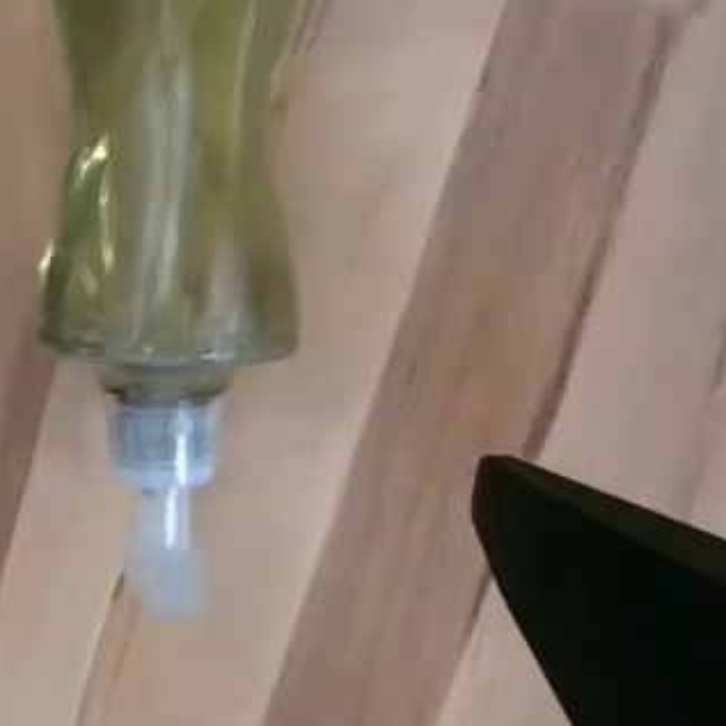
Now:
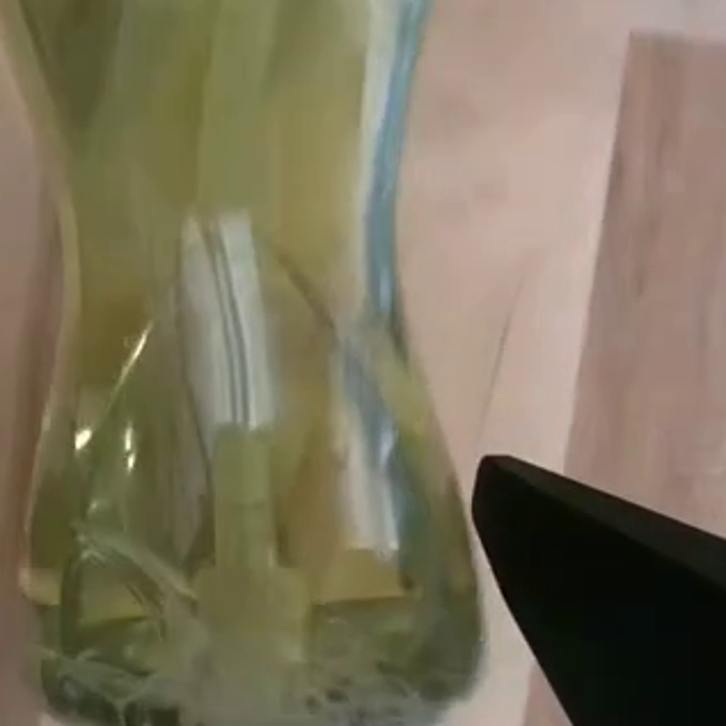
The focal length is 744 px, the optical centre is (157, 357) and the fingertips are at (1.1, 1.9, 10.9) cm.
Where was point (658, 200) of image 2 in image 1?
[512, 106]
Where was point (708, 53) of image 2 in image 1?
out of view
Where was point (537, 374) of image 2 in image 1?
[397, 231]
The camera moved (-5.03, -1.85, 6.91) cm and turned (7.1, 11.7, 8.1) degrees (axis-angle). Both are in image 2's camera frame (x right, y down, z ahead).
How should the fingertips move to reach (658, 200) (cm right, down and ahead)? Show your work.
Match in image 1: (512, 106)
Lens distortion: small
With the camera's turn undone = (512, 106) rotated by (-7.1, -11.7, -8.1) degrees = (304, 186)
Parallax in x = 304 - 658 = -354 px
Pixels from centre = 304 - 157 = 147 px
Depth = (focal length * move right - pixels from centre * move ahead) / parallax = (744 * (-5.03) - 147 * 6.91) / (-354) = (-3742.32 - 1015.77) / (-354) = -4758.09 / (-354) = 13.4 cm
Right of the camera = (x - centre x) * depth / focal length = (658 - 157) * 13.4 / 744 = 9.0 cm
Down from the camera = (y - centre y) * depth / focal length = (200 - 357) * 13.4 / 744 = -2.8 cm
Offset = (right, down, depth) - fingertips = (9.0, -2.8, 13.4) - (1.1, 1.9, 10.9) = (7.9, -4.7, 2.5) cm
Between the fingers? no
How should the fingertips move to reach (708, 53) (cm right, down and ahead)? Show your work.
Match in image 1: out of view, so can't triangulate
Depth by eye ~ 13.3 cm
Right of the camera ~ 10.0 cm
Down from the camera ~ -5.5 cm
Offset = (right, down, depth) - fingertips = (10.0, -5.5, 13.3) - (1.1, 1.9, 10.9) = (8.9, -7.4, 2.4) cm
Between the fingers? no
